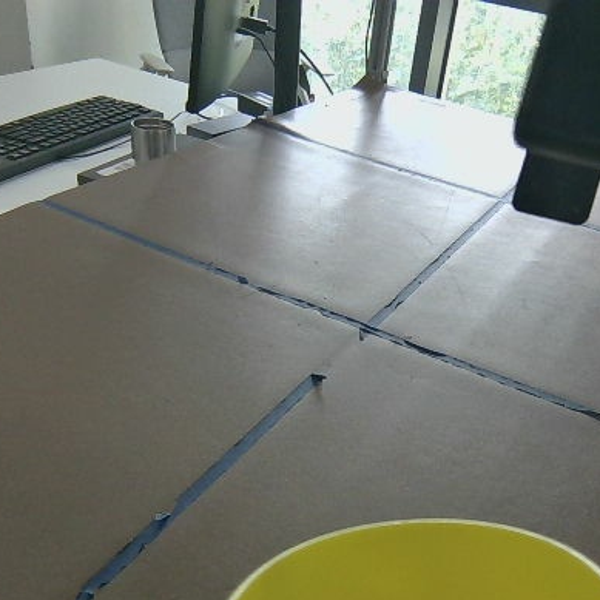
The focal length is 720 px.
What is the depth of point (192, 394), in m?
0.533
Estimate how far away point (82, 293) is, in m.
0.628
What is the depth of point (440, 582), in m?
0.151
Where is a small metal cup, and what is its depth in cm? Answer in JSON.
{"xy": [153, 134], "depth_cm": 93.3}
